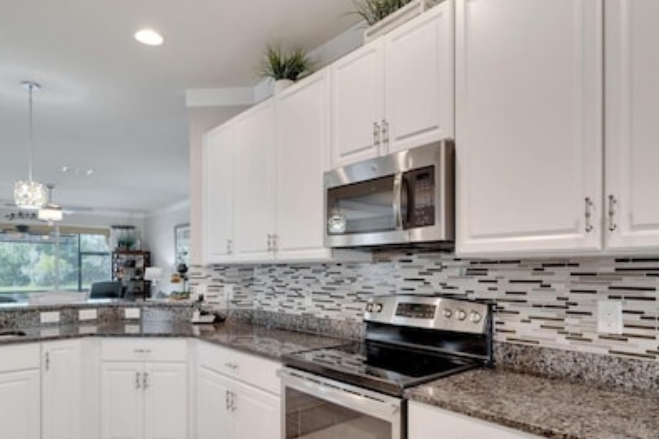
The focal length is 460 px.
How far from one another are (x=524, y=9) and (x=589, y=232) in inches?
30.9

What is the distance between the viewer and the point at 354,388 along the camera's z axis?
1675 mm

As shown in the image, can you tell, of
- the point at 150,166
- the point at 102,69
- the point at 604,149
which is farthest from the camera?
the point at 150,166

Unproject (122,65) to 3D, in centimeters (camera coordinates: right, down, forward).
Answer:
(-144, -105, 341)

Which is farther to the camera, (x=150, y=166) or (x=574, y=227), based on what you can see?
(x=150, y=166)

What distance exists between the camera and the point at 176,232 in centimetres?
1021

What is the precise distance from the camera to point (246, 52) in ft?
10.6

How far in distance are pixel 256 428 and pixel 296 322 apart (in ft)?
2.80

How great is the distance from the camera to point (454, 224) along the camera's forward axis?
5.79 ft

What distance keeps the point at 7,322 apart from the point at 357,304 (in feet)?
8.16

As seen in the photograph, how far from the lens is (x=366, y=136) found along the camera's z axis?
2180 millimetres

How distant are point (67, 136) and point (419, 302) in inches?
180

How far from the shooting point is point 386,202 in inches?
79.2

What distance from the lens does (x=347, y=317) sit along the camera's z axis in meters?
2.67

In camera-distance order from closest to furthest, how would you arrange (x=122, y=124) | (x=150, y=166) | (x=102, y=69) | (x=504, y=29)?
(x=504, y=29) → (x=102, y=69) → (x=122, y=124) → (x=150, y=166)

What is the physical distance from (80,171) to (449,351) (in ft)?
21.3

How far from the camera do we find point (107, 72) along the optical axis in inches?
138

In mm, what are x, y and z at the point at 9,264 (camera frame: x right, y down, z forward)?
(-6587, 979, 9631)

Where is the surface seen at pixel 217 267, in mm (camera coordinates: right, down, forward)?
(-915, 415, 3790)

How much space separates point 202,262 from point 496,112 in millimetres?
2755

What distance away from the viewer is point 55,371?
287 centimetres

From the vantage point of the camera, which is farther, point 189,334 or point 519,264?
point 189,334
